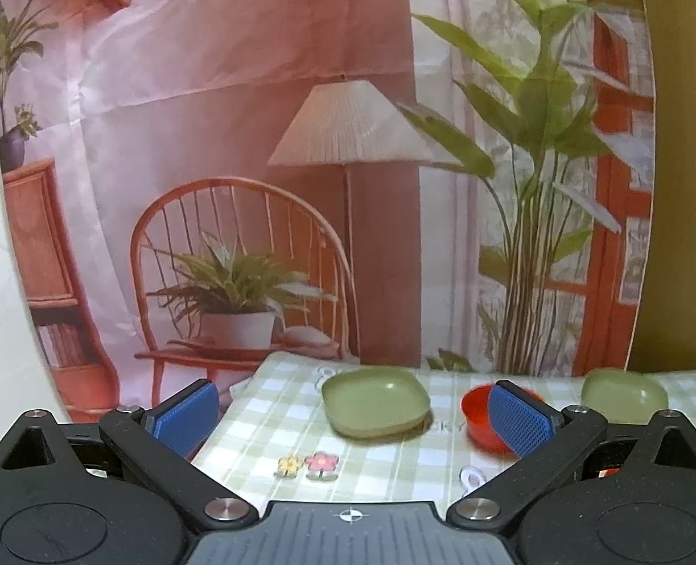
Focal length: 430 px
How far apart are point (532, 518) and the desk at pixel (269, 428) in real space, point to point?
Approximately 563 mm.

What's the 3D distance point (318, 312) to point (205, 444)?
Approximately 306 mm.

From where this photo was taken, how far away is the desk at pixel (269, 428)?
Approximately 573 mm.

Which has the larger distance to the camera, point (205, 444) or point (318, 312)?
Point (318, 312).

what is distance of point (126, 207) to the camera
Approximately 669 mm.

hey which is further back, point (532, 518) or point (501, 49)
Point (501, 49).

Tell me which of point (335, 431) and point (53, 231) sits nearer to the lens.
Point (335, 431).

